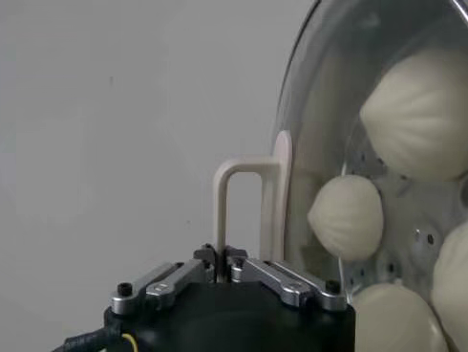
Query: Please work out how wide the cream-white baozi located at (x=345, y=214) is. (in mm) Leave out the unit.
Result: 63
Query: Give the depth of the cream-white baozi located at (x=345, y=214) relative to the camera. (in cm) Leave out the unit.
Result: 26.8
